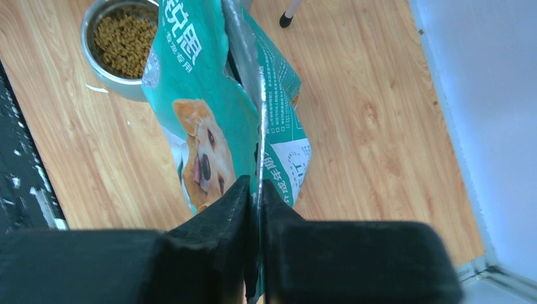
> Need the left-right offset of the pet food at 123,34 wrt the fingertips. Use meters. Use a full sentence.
The lateral offset of the pet food at 123,34 from the gripper fingertips is 0.210 meters left.
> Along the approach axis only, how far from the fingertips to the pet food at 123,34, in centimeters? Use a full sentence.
Along the tool axis, the pet food at 123,34 sits beyond the tool tip by 31.2 centimeters.
